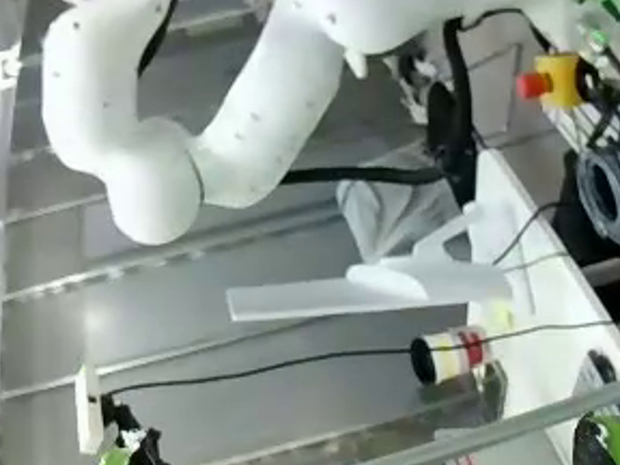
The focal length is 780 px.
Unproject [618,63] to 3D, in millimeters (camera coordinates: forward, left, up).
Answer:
(918, -384, 215)

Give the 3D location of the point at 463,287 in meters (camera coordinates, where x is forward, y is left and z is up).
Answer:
(1.097, -0.218, -0.077)

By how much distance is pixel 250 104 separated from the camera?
90.1 cm

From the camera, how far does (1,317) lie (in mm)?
3575

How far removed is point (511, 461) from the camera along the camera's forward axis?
117.6 centimetres

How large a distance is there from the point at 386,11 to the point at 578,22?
26.9cm

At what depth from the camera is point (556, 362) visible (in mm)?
1108

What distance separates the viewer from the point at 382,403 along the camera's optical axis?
3.15m

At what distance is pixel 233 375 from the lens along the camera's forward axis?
3.24 m

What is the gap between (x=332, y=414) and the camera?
3133 mm

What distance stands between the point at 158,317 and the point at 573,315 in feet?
9.05

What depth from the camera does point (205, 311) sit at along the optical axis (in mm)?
3572

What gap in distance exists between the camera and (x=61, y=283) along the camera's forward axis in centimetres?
365.0

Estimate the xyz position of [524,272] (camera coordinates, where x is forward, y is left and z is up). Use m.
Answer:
(1.138, -0.318, -0.058)
